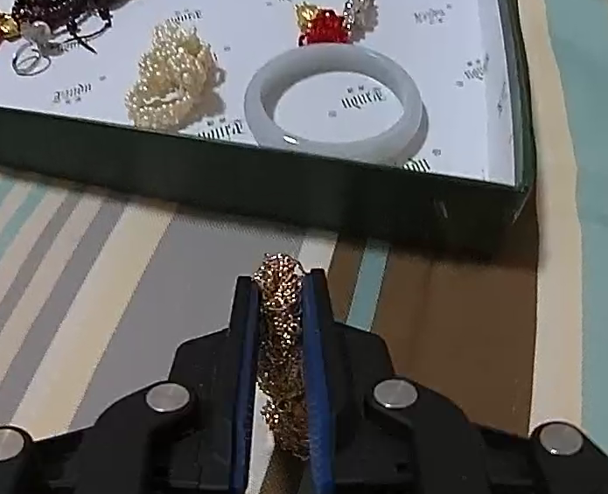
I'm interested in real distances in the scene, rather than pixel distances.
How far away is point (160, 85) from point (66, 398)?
0.13 m

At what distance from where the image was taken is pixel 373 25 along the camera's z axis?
0.24m

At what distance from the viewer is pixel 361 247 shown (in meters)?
0.17

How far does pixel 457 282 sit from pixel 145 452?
0.12m

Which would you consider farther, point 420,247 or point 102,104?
point 102,104

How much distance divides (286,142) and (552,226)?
0.331ft

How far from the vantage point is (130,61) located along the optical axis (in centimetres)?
23.0

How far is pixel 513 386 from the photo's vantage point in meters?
0.14

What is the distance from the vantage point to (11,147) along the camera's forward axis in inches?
7.03

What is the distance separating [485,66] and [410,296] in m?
0.12

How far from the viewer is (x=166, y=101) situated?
0.20 m

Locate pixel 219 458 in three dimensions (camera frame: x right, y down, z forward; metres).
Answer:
(-0.012, 0.031, 0.072)

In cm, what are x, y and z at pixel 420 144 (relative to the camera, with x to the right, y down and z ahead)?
(4.4, -3.8, 19.6)

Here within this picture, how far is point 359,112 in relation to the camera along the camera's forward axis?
20.7cm

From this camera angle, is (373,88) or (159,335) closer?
(159,335)

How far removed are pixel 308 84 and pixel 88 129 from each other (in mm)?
97

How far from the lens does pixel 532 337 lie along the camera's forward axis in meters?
0.15

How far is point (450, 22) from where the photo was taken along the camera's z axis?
243 millimetres

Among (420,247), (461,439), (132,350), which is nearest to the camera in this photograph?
(461,439)

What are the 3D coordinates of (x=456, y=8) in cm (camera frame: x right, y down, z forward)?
(8.1, -12.1, 25.0)

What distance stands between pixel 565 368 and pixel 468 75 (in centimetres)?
13.4

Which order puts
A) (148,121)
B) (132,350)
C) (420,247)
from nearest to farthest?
(132,350), (420,247), (148,121)
